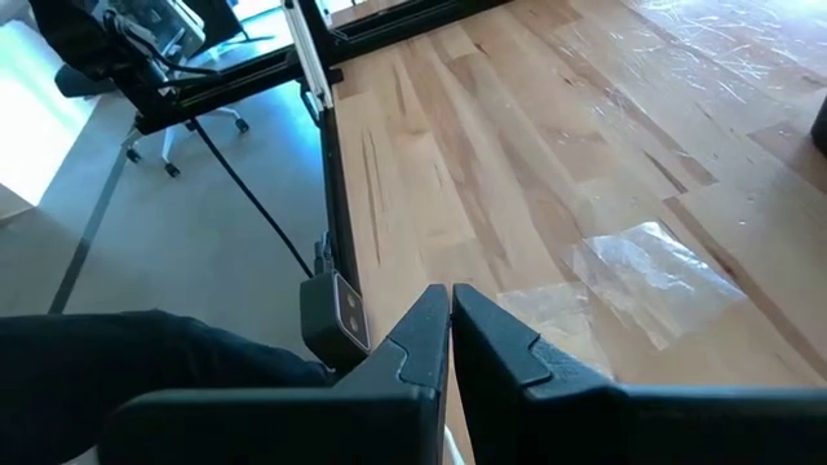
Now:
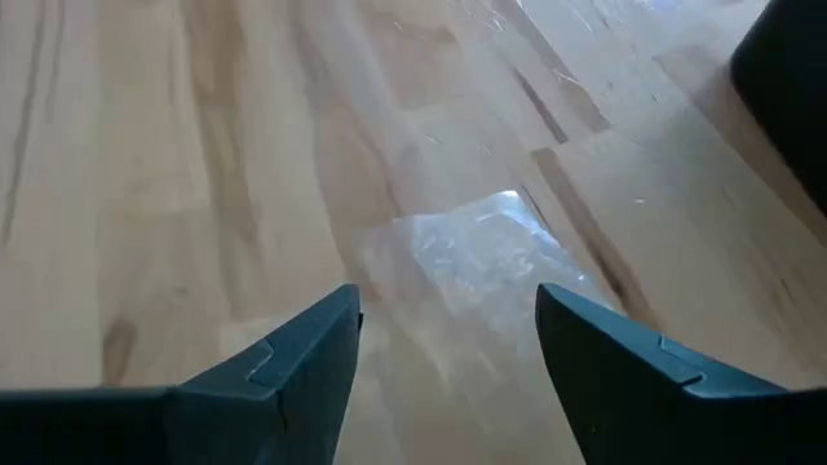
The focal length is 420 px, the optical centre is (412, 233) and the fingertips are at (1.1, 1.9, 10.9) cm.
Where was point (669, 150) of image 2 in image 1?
[762, 191]
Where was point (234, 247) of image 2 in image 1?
[494, 260]
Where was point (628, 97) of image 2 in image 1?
[730, 161]
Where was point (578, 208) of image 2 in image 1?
[697, 228]
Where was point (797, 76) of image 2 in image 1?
out of view
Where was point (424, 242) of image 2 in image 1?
[602, 250]
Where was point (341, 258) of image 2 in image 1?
[553, 262]
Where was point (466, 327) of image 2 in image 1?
[634, 291]
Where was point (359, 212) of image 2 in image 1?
[560, 238]
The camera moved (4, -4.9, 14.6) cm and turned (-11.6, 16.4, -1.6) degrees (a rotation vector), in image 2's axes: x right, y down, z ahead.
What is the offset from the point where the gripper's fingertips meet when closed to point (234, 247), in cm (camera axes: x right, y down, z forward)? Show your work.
In image 1: (494, 260)
Lens distortion: small
With the camera's turn undone = (494, 260) rotated by (11.6, -16.4, 1.6) degrees = (373, 175)
Disparity in x = 373 − 234 = 139 px
Pixels from centre = 373 − 412 = -39 px
Depth = (focal length × move right − pixels from centre × move ahead) ÷ disparity = (420 × 4 − (-39) × 14.6) ÷ 139 = (1680 − (-569.4)) ÷ 139 = 2249.4 ÷ 139 = 16.2 cm
Right of the camera = (x − centre x) × depth ÷ focal length = (234 − 412) × 16.2 ÷ 420 = -6.9 cm
Down from the camera = (y − centre y) × depth ÷ focal length = (247 − 233) × 16.2 ÷ 420 = 0.5 cm
From the fingertips = (right, down, depth) − fingertips = (-6.9, 0.5, 16.2) − (1.1, 1.9, 10.9) = (-8.0, -1.4, 5.3) cm
Would the fingertips close on that exact spot? no
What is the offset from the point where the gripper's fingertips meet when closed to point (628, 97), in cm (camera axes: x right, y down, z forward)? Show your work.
In image 1: (730, 161)
Lens distortion: small
With the camera's turn undone = (730, 161) rotated by (11.6, -16.4, 1.6) degrees = (584, 94)
Disparity in x = 584 − 628 = -44 px
Pixels from centre = 584 − 412 = 172 px
Depth = (focal length × move right − pixels from centre × move ahead) ÷ disparity = (420 × 4 − 172 × 14.6) ÷ (-44) = (1680 − 2511.2) ÷ (-44) = -831.2 ÷ (-44) = 18.9 cm
Right of the camera = (x − centre x) × depth ÷ focal length = (628 − 412) × 18.9 ÷ 420 = 9.7 cm
Down from the camera = (y − centre y) × depth ÷ focal length = (97 − 233) × 18.9 ÷ 420 = -6.1 cm
From the fingertips = (right, down, depth) − fingertips = (9.7, -6.1, 18.9) − (1.1, 1.9, 10.9) = (8.6, -8.0, 8.0) cm
Would the fingertips close on that exact spot? no
